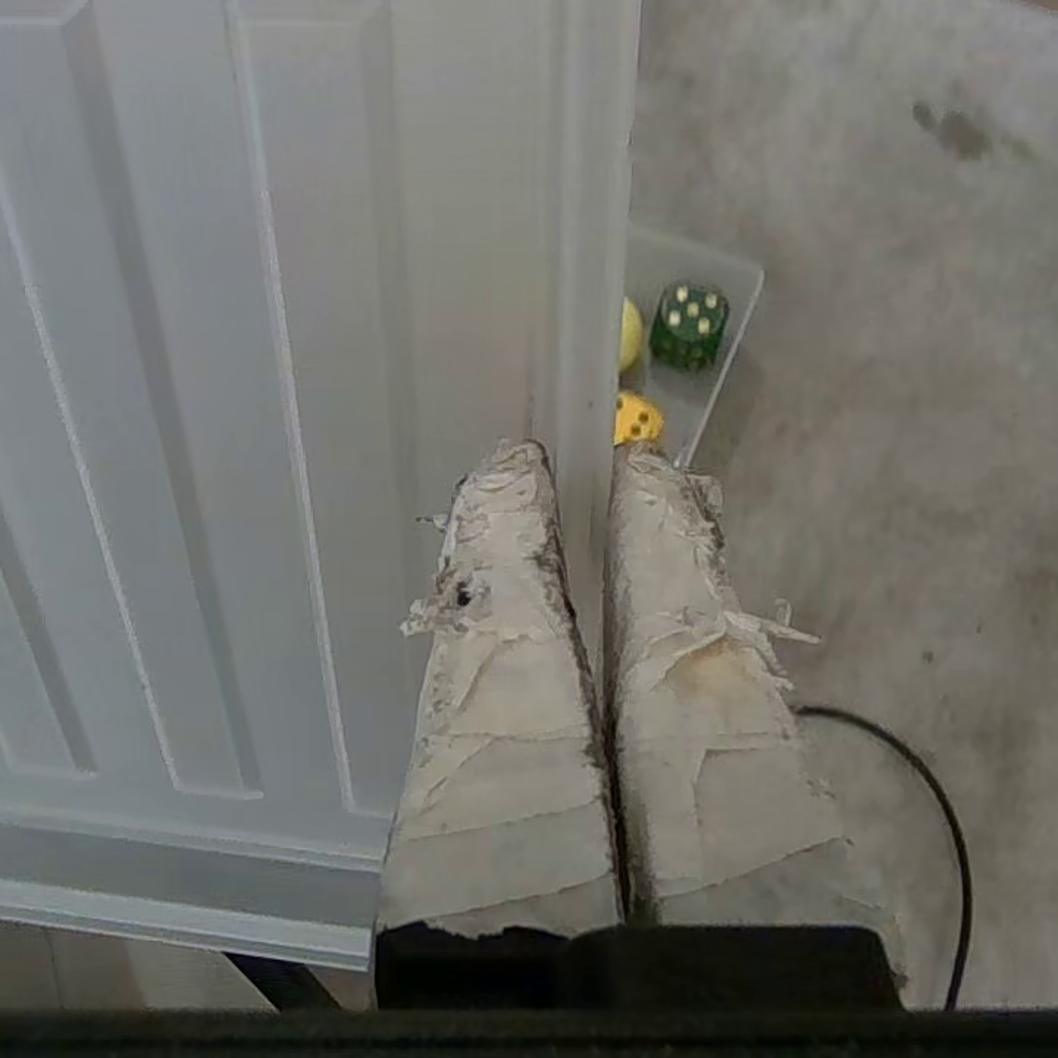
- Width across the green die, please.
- 5 centimetres
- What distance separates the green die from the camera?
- 69 centimetres
